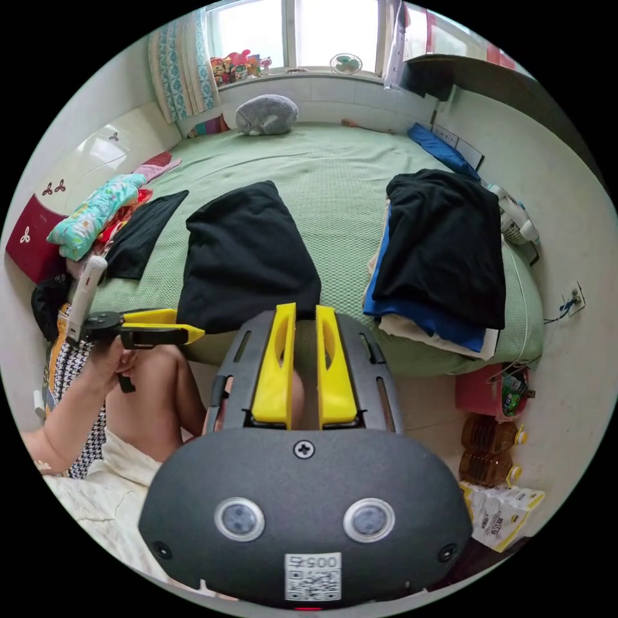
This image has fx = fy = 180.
<question>How far is the spot at 370,218 from where the picture was taken?</question>
<answer>around 388 mm</answer>
<question>How far is the spot at 203,201 from where the picture was taken?</question>
<answer>around 457 mm</answer>
<question>what depth is the spot at 244,237 at</question>
<answer>around 344 mm</answer>
<question>Judge whether the spot at 217,349 lies more than 400 mm away from the camera.</question>
<answer>nope</answer>
<question>Work out which of the spot at 349,159 and the spot at 150,286 is closer to the camera.</question>
<answer>the spot at 150,286</answer>
<question>Say the depth of the spot at 440,416.</question>
<answer>around 616 mm</answer>
